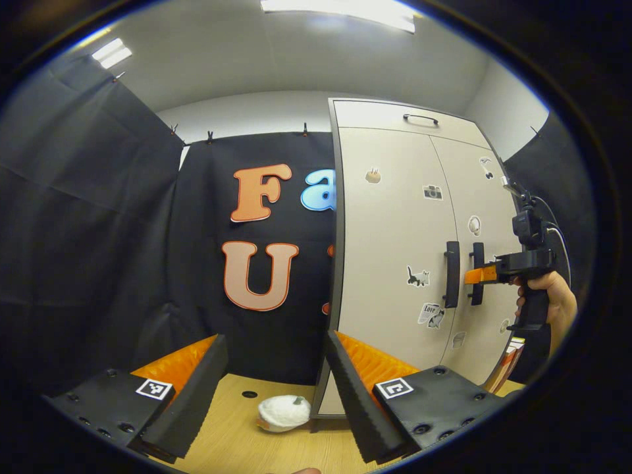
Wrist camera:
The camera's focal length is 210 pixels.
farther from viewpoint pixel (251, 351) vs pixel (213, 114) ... Pixel (213, 114).
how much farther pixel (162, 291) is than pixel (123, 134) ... 0.244 m.
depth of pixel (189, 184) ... 0.881 m.
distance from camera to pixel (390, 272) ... 0.384 m.
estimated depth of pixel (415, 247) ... 0.390 m.
